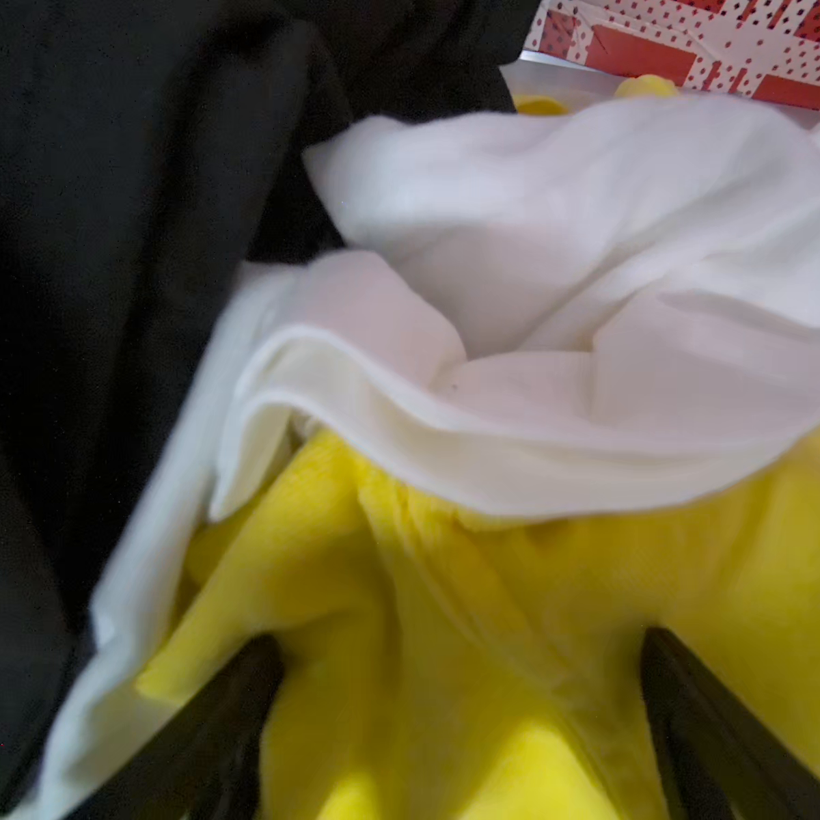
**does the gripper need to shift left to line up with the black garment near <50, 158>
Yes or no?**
yes

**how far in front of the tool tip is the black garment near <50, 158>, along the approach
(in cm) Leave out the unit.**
0.5

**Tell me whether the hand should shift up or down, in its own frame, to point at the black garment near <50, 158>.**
up

